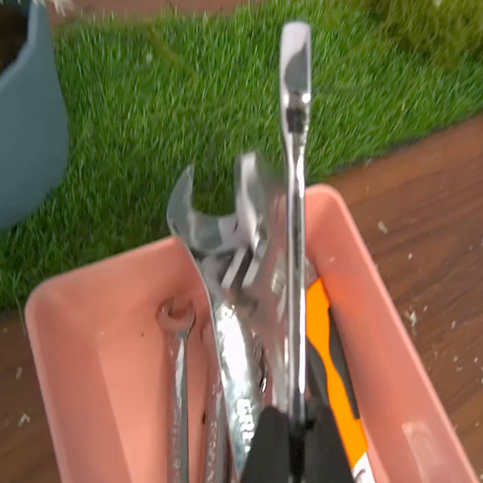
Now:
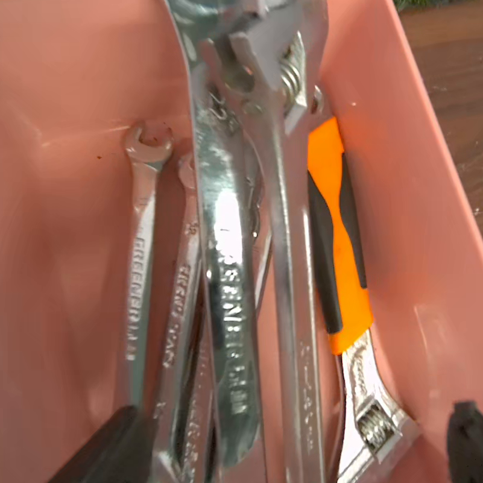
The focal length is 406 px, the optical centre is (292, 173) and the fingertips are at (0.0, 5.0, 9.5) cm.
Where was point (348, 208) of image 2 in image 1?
[337, 353]
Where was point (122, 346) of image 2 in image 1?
out of view
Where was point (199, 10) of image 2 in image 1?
[211, 251]
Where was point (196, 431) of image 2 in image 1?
out of view
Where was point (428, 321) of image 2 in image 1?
[416, 437]
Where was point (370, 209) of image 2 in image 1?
[354, 350]
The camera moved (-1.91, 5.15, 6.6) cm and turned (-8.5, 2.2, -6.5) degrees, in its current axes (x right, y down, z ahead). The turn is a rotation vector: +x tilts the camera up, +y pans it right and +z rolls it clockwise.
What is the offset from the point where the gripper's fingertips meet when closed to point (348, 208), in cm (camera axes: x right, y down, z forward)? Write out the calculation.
Match in image 1: (337, 353)
Lens distortion: small, but non-square pixels can throw off triangulation
Depth by eye ≈ 20.4 cm
Right of the camera ≈ 2.8 cm
Down from the camera ≈ 1.6 cm
From the fingertips = (right, down, depth) − fingertips = (2.8, 1.6, 20.4) − (0.0, 5.0, 9.5) = (2.8, -3.4, 10.9) cm
Would closing now pinch that exact spot? no
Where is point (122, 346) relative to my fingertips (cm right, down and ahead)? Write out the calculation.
Match in image 1: out of view, so can't triangulate
Depth by eye ≈ 16.6 cm
Right of the camera ≈ -7.0 cm
Down from the camera ≈ 6.6 cm
From the fingertips = (right, down, depth) − fingertips = (-7.0, 6.6, 16.6) − (0.0, 5.0, 9.5) = (-7.0, 1.6, 7.1) cm
Would closing now pinch that exact spot? no
